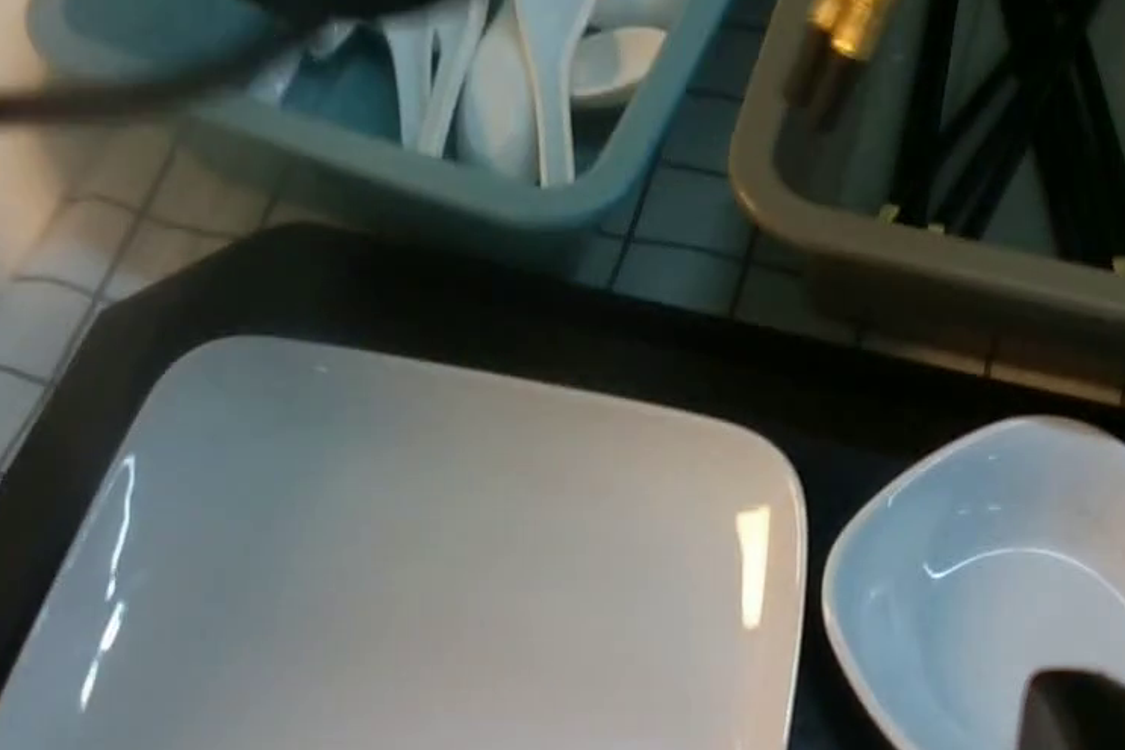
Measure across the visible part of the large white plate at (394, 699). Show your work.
Actual span ≈ 24.8 cm
Opposite edges: (31, 634), (798, 634)
Apparent span = 798 - 31 = 767 px
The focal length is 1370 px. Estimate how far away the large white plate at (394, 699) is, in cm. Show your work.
Distance = focal length * actual span / apparent span = 1370 * 24.8 / 767 = 44.3 cm
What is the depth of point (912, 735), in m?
0.412
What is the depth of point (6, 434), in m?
0.504
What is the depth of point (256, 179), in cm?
53.4
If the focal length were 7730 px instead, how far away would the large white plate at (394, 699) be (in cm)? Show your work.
Distance = focal length * actual span / apparent span = 7730 * 24.8 / 767 = 249.9 cm
